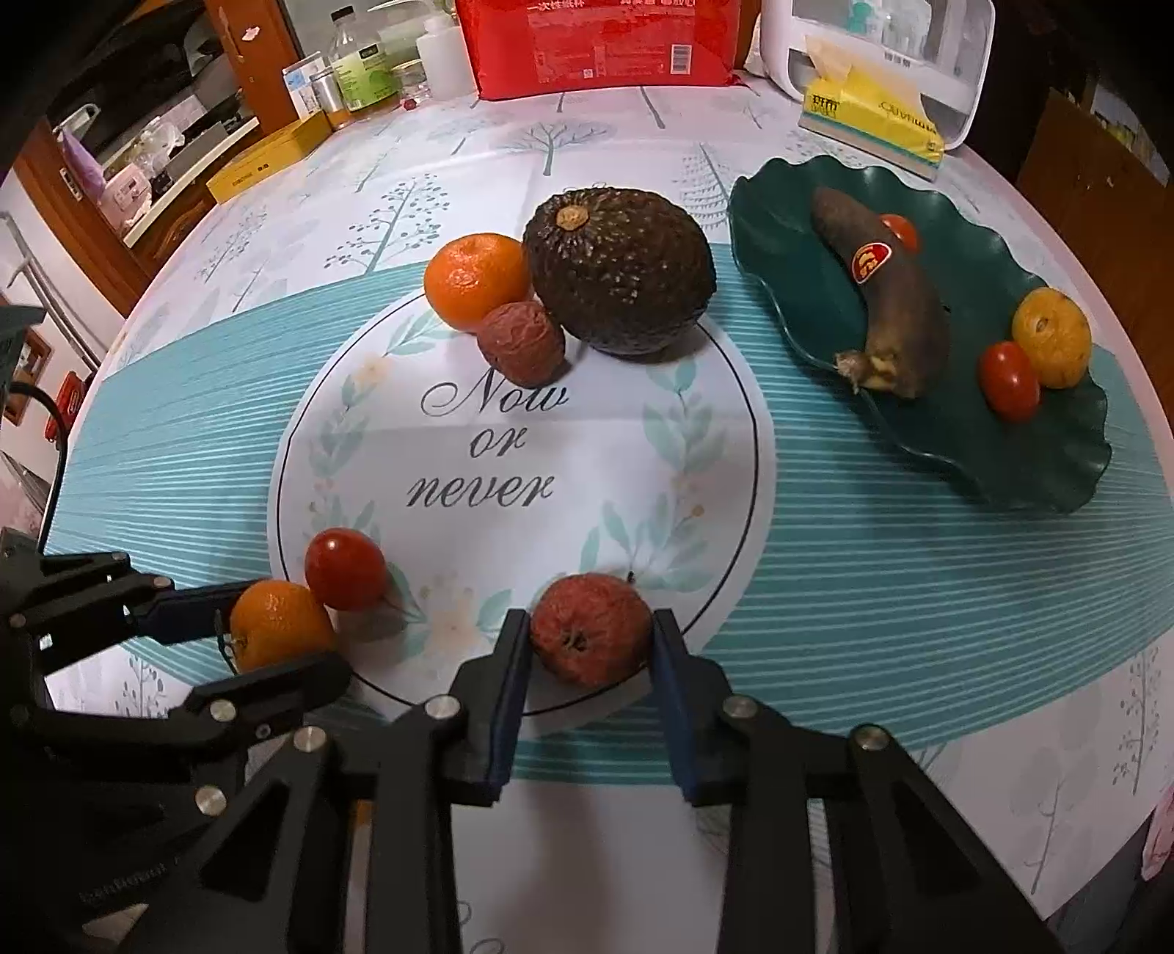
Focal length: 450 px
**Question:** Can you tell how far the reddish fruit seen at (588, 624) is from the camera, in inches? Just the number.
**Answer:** 4.2

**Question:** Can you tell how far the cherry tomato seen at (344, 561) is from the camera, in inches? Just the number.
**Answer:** 4.7

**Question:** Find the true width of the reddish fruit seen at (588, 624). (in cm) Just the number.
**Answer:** 3.1

